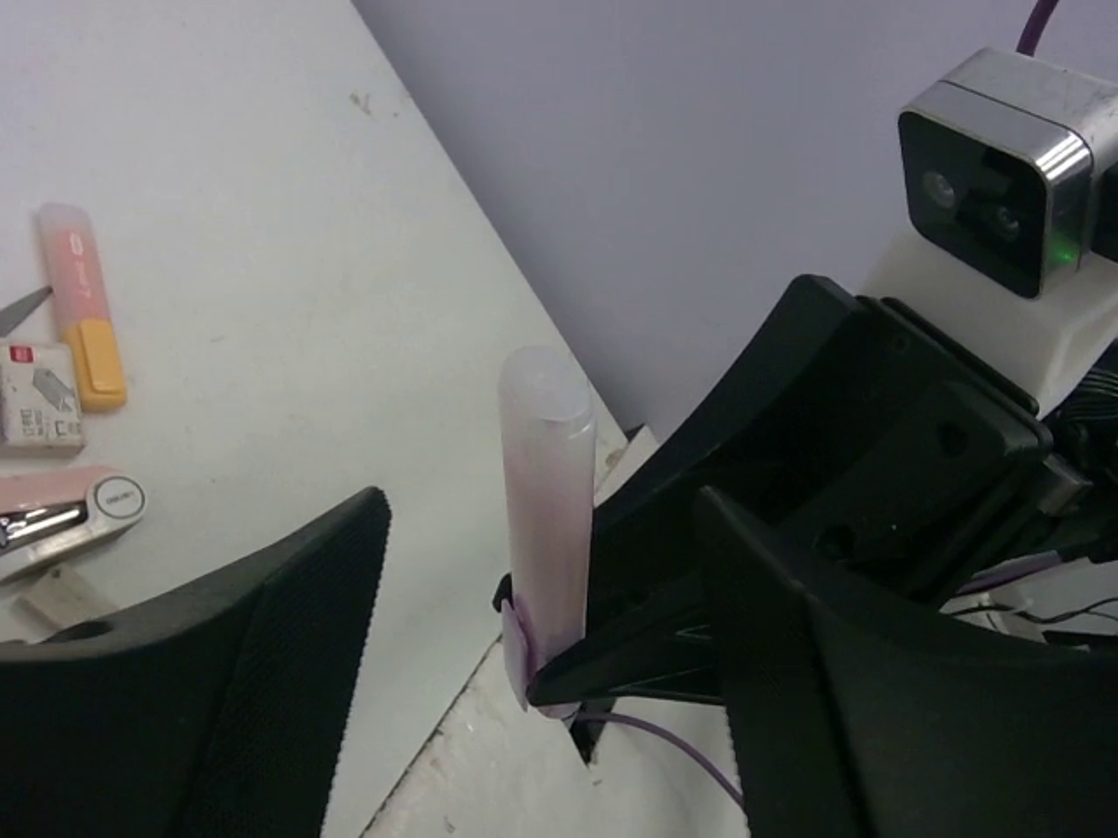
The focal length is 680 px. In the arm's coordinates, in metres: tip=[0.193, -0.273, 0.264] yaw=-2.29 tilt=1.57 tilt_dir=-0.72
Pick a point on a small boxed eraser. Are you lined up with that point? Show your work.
Small boxed eraser: pixel (41, 409)
Where the gripper would land if it went straight down: (532, 536)
Gap right in the image ≈ -0.076 m
Gap up in the image ≈ 0.130 m
Image right, in the arm's axes = (cos(yaw), sin(yaw)) = (cos(-2.29), sin(-2.29)) = (-0.659, -0.752)
Image up, in the arm's axes = (-sin(yaw), cos(yaw)) = (0.752, -0.659)
Move = gap right × image right + gap up × image up = -0.076 × (-0.659, -0.752) + 0.130 × (0.752, -0.659) = (0.148, -0.029) m
New position = tip + move = (0.193, -0.273) + (0.148, -0.029) = (0.341, -0.302) m
Distance to move = √(0.148² + (-0.029)²) = 0.151 m
Lined up (within 0.02 m)? 0.151 ≥ 0.02, so no
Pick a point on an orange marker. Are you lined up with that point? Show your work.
Orange marker: pixel (82, 318)
Where the gripper would land if it went straight down: (532, 536)
Gap right in the image ≈ -0.083 m
Gap up in the image ≈ 0.188 m
Image right, in the arm's axes = (cos(yaw), sin(yaw)) = (cos(-2.29), sin(-2.29)) = (-0.659, -0.752)
Image up, in the arm's axes = (-sin(yaw), cos(yaw)) = (0.752, -0.659)
Move = gap right × image right + gap up × image up = -0.083 × (-0.659, -0.752) + 0.188 × (0.752, -0.659) = (0.196, -0.061) m
New position = tip + move = (0.193, -0.273) + (0.196, -0.061) = (0.389, -0.334) m
Distance to move = √(0.196² + (-0.061)²) = 0.205 m
Lined up (within 0.02 m)? 0.205 ≥ 0.02, so no
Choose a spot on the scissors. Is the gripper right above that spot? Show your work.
Scissors: pixel (28, 301)
Where the gripper would land if it went straight down: (532, 536)
Gap right in the image ≈ -0.105 m
Gap up in the image ≈ 0.191 m
Image right, in the arm's axes = (cos(yaw), sin(yaw)) = (cos(-2.29), sin(-2.29)) = (-0.659, -0.752)
Image up, in the arm's axes = (-sin(yaw), cos(yaw)) = (0.752, -0.659)
Move = gap right × image right + gap up × image up = -0.105 × (-0.659, -0.752) + 0.191 × (0.752, -0.659) = (0.213, -0.047) m
New position = tip + move = (0.193, -0.273) + (0.213, -0.047) = (0.406, -0.320) m
Distance to move = √(0.213² + (-0.047)²) = 0.218 m
Lined up (within 0.02 m)? 0.218 ≥ 0.02, so no
